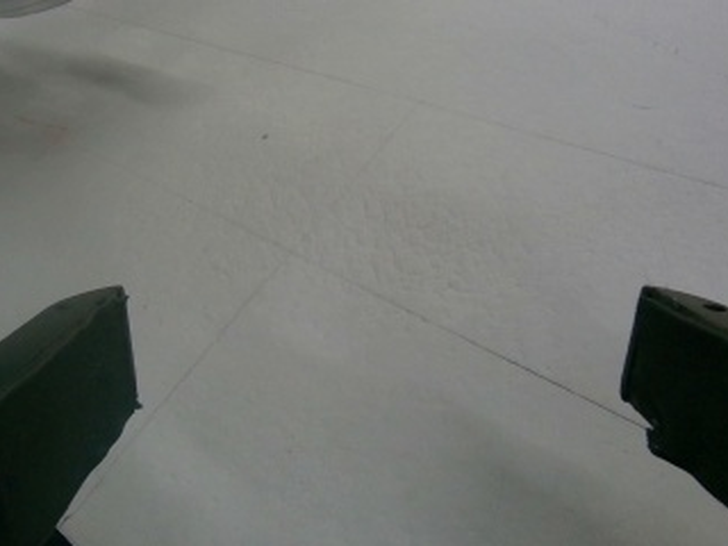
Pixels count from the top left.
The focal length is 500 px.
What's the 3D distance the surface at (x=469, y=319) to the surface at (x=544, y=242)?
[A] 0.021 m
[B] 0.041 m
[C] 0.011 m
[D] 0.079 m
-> B
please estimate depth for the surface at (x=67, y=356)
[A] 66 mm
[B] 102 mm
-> A
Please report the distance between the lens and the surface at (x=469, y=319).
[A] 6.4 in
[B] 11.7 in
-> A
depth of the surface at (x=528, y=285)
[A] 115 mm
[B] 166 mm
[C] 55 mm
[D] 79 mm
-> B
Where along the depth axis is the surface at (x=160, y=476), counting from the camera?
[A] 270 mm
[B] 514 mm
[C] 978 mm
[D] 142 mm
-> D
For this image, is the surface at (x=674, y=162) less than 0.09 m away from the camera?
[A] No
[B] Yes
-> A
